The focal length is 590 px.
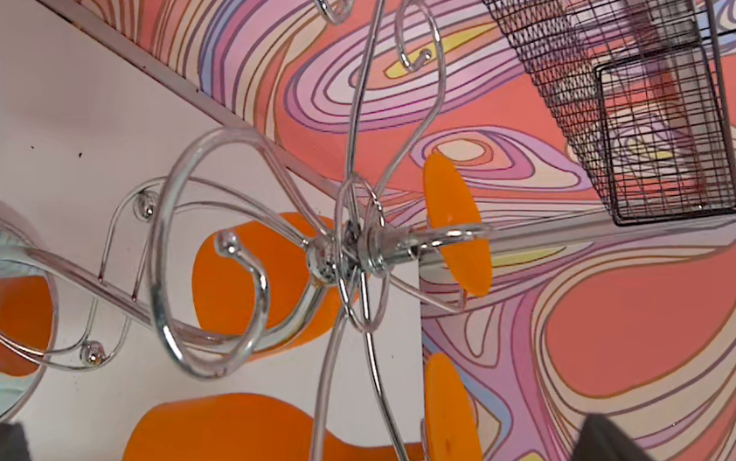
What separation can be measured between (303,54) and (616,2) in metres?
0.301

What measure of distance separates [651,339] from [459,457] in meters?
0.695

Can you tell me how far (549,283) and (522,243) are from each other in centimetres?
7.3

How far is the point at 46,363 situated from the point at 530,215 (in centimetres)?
75.7

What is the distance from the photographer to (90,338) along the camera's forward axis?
47.9 cm

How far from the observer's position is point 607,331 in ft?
3.056

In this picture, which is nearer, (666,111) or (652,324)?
(666,111)

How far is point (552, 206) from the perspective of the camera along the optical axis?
96.2cm

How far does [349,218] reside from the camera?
0.232 m

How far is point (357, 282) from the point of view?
0.233m

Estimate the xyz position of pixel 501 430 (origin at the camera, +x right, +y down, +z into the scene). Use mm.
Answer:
(188, 267, 968)

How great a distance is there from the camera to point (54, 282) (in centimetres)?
44.5

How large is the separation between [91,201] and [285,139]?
317mm

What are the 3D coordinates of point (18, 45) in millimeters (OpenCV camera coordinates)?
(-297, -146, 447)

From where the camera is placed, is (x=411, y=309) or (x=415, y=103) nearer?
(x=415, y=103)

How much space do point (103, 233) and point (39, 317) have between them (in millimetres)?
95

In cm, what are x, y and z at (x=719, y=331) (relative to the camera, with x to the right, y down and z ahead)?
(44.8, 11.0, 86.3)

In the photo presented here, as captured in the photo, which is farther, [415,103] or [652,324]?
[652,324]

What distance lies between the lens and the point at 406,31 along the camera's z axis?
0.591m

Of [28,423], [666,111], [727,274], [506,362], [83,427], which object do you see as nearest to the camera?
[28,423]

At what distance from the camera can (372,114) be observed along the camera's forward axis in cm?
72.0

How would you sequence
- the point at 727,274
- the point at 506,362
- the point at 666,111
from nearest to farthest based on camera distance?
1. the point at 666,111
2. the point at 727,274
3. the point at 506,362

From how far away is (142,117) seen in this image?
55.5 cm
